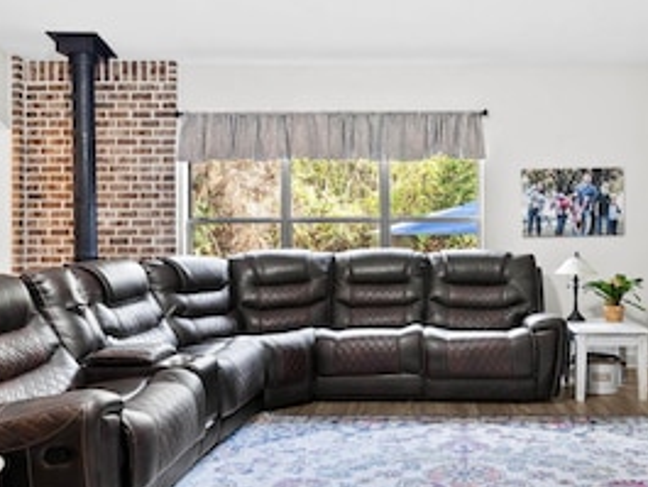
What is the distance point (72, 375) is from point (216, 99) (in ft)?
10.7

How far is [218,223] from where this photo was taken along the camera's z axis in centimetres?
648

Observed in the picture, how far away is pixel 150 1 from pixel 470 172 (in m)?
2.73

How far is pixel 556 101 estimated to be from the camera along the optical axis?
19.7 feet

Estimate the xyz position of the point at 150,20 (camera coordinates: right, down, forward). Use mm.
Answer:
(-1229, -1619, 5748)

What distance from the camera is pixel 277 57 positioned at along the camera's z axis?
6.17 m

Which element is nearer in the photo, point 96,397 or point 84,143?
point 96,397

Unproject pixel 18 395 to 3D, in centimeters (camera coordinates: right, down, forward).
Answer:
(-120, 61, 325)

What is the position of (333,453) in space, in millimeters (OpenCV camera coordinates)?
(63, 1057, 3830)

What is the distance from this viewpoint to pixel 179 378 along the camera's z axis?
3612 millimetres

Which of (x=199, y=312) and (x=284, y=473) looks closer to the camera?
(x=284, y=473)

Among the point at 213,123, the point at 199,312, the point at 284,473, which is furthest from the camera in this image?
the point at 213,123

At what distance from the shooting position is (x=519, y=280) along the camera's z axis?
5418mm

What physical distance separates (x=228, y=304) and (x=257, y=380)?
1052 millimetres

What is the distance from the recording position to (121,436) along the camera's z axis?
2884 millimetres

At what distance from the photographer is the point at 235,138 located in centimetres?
631

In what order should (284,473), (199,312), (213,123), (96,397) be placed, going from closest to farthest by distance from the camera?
(96,397) → (284,473) → (199,312) → (213,123)

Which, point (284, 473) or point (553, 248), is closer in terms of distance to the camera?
point (284, 473)

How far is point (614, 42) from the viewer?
5.55 metres

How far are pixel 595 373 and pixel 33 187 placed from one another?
15.3 feet

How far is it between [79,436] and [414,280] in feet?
10.9

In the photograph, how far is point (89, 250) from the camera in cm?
621

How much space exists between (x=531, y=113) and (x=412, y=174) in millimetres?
1105
